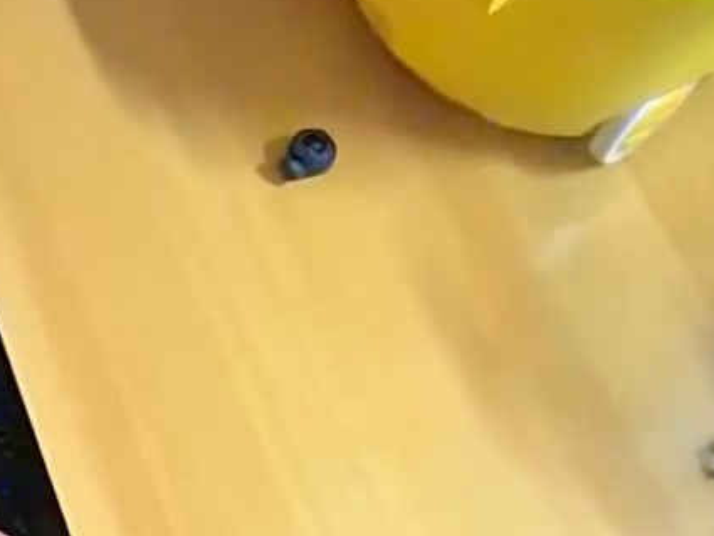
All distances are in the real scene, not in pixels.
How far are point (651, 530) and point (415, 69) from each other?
6.53 inches

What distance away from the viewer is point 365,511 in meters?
0.343

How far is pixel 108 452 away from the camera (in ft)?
1.258

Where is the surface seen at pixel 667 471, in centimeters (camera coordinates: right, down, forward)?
(9.7, 6.4, 34.4)

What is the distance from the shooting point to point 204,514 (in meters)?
0.360

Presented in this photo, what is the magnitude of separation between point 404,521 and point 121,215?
15.3 centimetres

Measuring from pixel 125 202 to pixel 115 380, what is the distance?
0.068 metres

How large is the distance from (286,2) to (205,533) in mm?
184

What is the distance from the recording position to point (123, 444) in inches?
15.02

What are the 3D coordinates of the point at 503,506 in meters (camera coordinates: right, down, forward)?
(0.045, 0.075, 0.335)

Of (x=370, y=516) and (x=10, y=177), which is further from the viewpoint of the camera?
(x=10, y=177)

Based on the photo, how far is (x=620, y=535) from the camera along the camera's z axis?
0.332 m

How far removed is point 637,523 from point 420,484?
66mm

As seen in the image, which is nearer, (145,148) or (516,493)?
(516,493)

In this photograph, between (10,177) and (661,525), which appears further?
(10,177)

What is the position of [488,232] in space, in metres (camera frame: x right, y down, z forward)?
(0.043, -0.012, 0.367)

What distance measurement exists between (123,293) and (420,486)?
13.4 cm

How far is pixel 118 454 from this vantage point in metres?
0.382

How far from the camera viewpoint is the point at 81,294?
394mm

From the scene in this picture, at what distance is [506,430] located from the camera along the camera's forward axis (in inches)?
13.56

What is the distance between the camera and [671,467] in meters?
0.344
